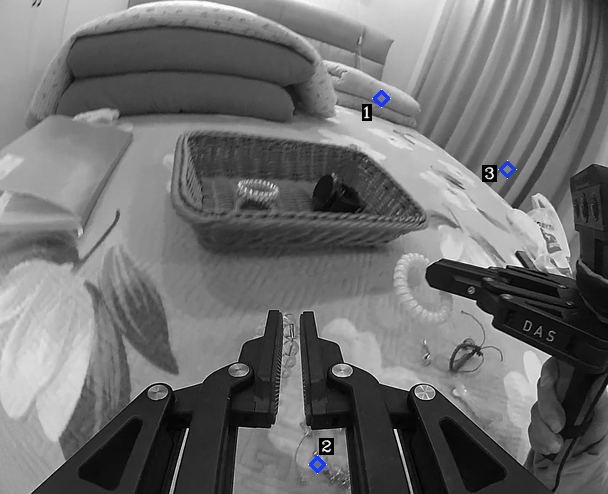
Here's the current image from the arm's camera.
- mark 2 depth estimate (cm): 13
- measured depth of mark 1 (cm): 123
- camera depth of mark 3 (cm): 134
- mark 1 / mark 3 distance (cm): 99
